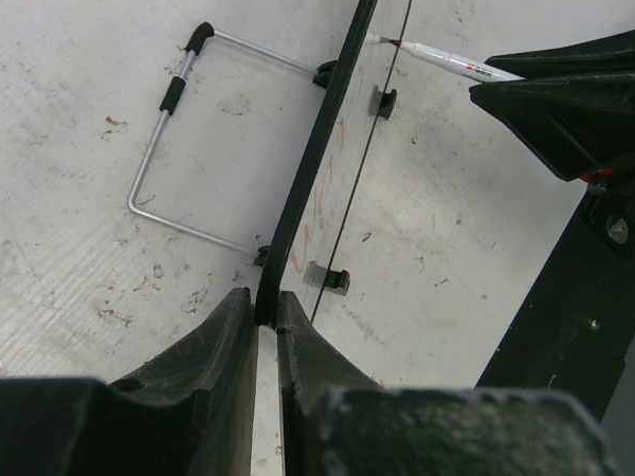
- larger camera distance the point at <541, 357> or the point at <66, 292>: the point at <541, 357>
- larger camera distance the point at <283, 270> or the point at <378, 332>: the point at <378, 332>
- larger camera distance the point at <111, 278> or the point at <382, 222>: the point at <382, 222>
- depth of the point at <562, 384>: 43 cm
